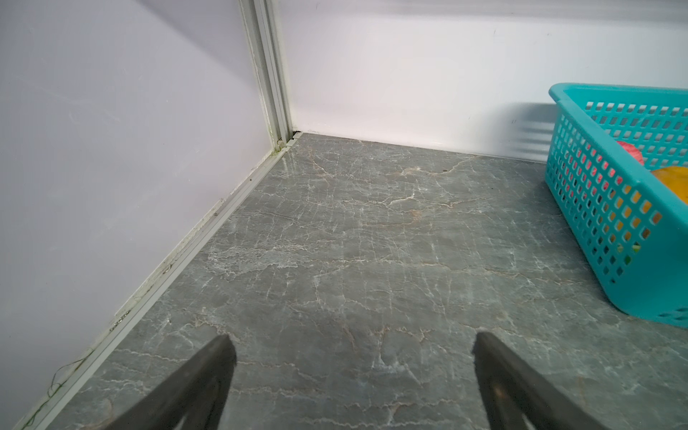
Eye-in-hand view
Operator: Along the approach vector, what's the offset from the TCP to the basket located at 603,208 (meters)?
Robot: 0.125 meters
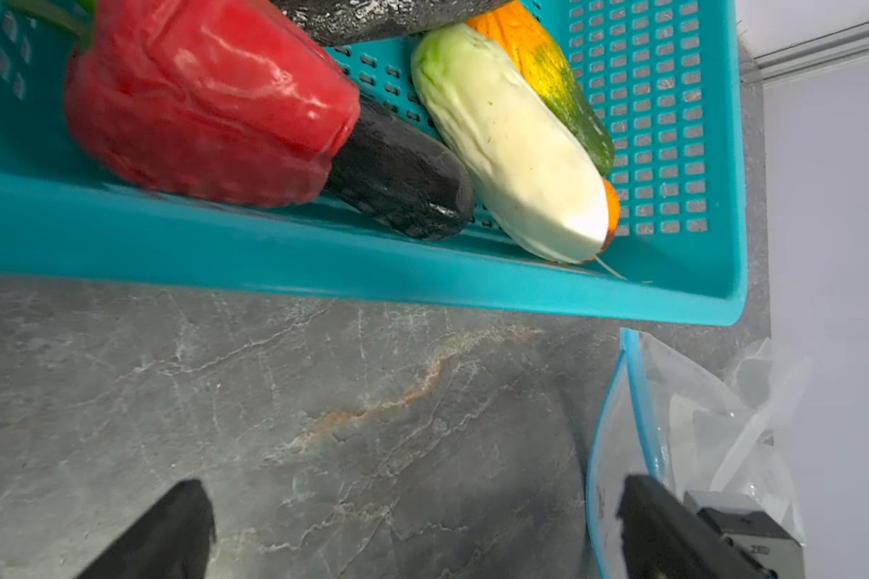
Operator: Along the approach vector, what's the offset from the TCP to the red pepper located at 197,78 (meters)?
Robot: 0.054 meters
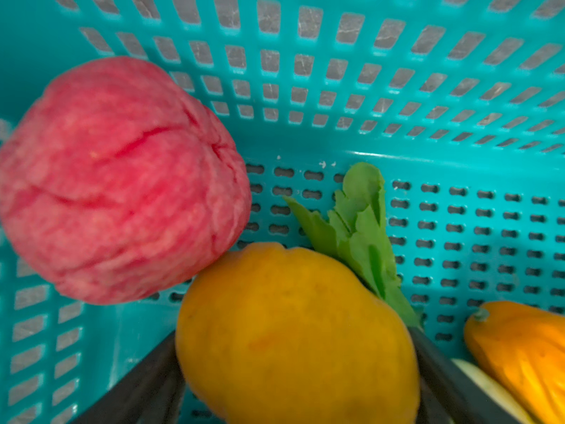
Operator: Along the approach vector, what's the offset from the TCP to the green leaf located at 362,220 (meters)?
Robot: 0.032 meters
